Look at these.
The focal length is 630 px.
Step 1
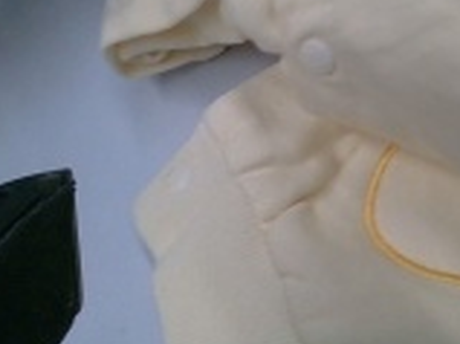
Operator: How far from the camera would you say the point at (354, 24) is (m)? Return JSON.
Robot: {"answer_m": 0.131}
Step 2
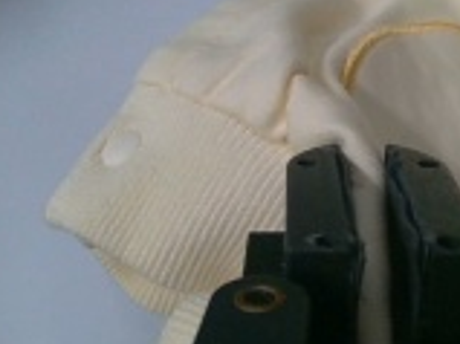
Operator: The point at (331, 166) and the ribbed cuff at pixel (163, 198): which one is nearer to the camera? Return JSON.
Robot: {"answer": "point at (331, 166)"}
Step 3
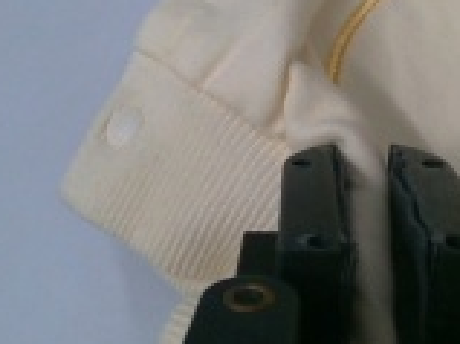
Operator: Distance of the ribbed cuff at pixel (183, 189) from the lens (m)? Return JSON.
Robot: {"answer_m": 0.108}
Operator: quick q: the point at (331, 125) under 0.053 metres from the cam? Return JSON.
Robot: {"answer": false}
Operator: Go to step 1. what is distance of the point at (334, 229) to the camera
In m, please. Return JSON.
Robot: {"answer_m": 0.160}
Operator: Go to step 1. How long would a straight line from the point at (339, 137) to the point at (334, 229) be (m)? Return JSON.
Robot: {"answer_m": 0.029}
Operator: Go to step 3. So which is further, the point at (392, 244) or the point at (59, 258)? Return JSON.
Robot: {"answer": "point at (59, 258)"}
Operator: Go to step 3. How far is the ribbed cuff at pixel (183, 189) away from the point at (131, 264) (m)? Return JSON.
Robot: {"answer_m": 0.059}
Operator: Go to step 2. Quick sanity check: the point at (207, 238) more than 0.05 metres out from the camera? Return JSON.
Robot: {"answer": true}
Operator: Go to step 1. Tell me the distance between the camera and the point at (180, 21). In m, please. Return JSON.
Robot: {"answer_m": 0.198}
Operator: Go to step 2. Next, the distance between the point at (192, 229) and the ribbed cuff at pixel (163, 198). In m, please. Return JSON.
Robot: {"answer_m": 0.011}
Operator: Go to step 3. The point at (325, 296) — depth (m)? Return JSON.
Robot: {"answer_m": 0.073}
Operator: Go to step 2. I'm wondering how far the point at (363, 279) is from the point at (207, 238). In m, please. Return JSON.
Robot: {"answer_m": 0.031}
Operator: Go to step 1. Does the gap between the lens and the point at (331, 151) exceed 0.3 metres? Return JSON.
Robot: {"answer": false}
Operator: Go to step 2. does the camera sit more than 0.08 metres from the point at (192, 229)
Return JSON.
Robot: {"answer": true}
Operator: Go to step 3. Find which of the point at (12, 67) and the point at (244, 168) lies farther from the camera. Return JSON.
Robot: {"answer": "point at (12, 67)"}
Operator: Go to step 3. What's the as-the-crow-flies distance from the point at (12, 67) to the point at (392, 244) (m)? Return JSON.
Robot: {"answer_m": 0.163}
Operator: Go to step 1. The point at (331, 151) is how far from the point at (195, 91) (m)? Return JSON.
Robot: {"answer_m": 0.074}
